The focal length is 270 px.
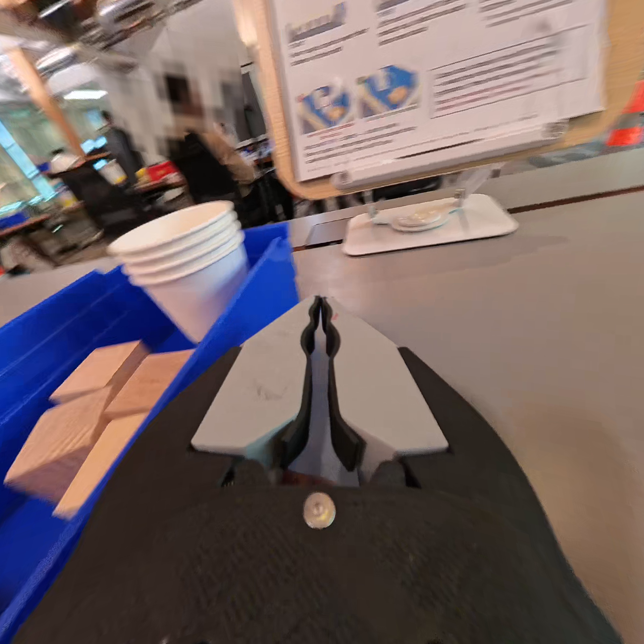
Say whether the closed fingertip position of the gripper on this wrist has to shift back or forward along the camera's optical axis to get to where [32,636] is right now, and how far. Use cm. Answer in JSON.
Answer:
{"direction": "back", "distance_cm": 11.3}

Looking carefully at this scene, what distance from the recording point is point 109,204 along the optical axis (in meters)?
2.27

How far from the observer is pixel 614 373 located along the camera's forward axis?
17.5cm

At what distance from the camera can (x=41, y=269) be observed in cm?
307.3

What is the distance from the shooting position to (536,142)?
0.821 ft

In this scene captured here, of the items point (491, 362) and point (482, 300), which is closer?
point (491, 362)

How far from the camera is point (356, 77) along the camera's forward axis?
0.27 metres

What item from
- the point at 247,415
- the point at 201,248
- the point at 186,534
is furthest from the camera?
the point at 201,248

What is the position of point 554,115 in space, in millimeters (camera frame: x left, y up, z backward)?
(-212, 188, -246)

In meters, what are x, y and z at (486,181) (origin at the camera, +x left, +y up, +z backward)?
(-0.305, 0.259, -0.499)

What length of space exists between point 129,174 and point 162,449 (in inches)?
92.17

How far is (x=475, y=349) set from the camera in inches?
8.54

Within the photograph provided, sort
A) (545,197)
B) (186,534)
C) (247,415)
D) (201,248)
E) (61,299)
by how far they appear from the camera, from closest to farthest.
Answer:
1. (186,534)
2. (247,415)
3. (201,248)
4. (61,299)
5. (545,197)

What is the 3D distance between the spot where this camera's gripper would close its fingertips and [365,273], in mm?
212

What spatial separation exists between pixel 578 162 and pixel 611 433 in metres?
0.54

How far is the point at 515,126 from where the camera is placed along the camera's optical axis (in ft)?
0.83

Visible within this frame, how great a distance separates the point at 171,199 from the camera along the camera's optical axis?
4224 millimetres

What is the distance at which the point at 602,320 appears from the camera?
209 millimetres

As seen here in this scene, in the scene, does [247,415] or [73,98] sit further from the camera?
[73,98]

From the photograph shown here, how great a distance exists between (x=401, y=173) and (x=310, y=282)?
16.5 cm

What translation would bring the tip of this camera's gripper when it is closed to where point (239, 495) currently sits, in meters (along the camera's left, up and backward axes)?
(0.015, -0.048, 0.101)

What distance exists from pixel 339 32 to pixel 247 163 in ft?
5.52

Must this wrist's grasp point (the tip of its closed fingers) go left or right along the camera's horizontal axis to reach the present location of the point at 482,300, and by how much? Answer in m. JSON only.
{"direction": "right", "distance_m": 0.154}

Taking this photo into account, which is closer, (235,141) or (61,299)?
(61,299)

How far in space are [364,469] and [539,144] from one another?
0.34 m

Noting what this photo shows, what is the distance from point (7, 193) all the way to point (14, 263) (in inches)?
85.81

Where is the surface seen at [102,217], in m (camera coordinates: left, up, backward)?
(1.942, 0.923, -2.393)
